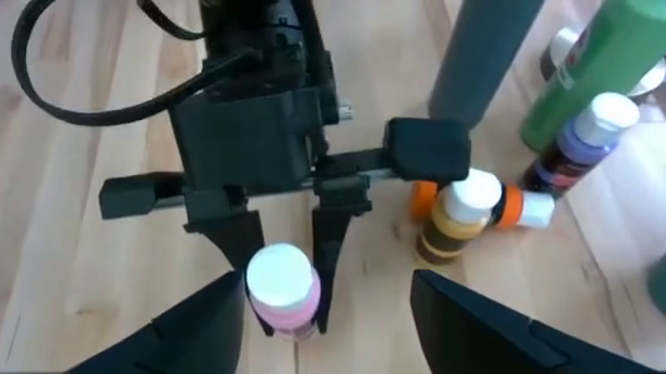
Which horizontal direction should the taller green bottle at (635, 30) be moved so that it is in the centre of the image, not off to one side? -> left
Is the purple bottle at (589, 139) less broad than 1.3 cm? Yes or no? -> no
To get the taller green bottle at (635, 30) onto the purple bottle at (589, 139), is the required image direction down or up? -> down
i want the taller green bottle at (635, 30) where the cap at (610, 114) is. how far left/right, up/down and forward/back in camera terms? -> left: 1.1 cm, down: 4.8 cm and forward: 0.4 cm
